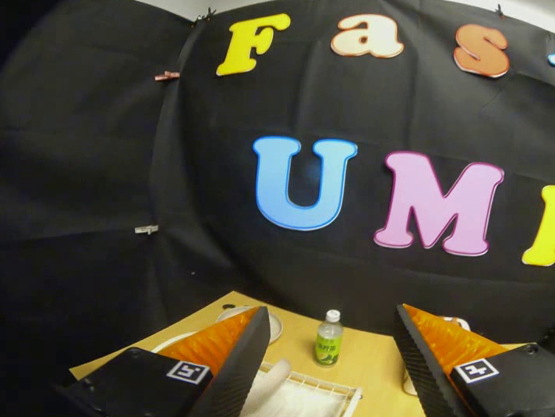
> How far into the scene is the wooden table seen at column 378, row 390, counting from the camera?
Estimated at 400 millimeters.
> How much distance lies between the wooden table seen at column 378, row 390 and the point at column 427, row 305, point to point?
Around 364 millimeters.
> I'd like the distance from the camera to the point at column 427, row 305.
That's 632 millimeters.
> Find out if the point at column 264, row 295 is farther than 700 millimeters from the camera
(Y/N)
Y.
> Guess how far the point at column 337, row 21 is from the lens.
About 639 millimeters from the camera.
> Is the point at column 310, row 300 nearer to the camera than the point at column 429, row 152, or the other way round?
The point at column 429, row 152 is nearer.
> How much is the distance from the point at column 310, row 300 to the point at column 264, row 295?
Around 186 millimeters, point to point.
